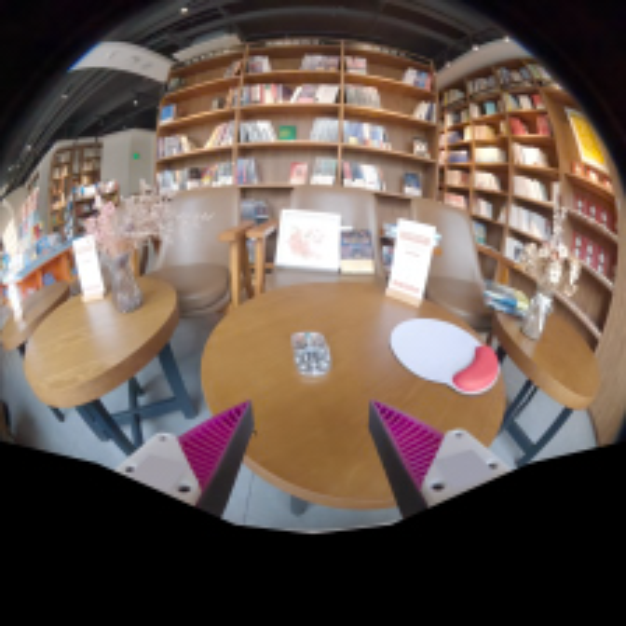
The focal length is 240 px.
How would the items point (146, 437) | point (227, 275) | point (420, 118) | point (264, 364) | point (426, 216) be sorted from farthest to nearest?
point (420, 118) → point (426, 216) → point (227, 275) → point (146, 437) → point (264, 364)

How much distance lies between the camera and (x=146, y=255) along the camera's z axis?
124.2 cm

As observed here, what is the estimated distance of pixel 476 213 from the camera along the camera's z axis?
8.203 feet

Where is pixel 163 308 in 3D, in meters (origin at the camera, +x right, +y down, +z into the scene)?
(-0.380, -0.008, 0.538)

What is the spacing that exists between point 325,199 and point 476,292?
919 mm

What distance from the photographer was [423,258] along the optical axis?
0.59 m

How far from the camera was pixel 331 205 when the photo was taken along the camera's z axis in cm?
117.5

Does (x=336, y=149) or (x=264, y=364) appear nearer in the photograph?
(x=264, y=364)

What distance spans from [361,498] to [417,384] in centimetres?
22.4

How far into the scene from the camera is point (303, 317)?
0.55 m

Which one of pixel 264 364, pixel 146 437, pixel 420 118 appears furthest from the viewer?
pixel 420 118

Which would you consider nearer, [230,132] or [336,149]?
[230,132]

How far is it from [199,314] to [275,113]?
76.66 inches

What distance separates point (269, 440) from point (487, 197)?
356.6cm

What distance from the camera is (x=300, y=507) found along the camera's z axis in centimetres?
57.7

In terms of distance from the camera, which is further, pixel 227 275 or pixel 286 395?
pixel 227 275

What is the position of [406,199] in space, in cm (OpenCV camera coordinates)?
(91.6, -110.3, 210.2)

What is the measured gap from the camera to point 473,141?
6.461ft

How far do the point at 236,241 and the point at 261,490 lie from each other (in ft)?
3.05

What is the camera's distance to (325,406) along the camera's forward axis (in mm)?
335

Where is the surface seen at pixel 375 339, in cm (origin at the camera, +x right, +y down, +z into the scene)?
(12.8, 5.6, 48.7)

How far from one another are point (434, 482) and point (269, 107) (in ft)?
7.57

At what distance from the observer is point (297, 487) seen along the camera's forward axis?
0.744 feet
